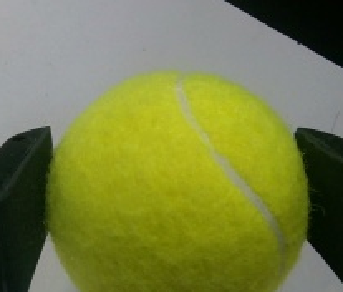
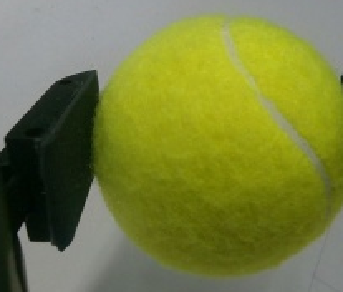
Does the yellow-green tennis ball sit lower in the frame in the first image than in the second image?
yes
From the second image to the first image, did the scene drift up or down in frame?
down
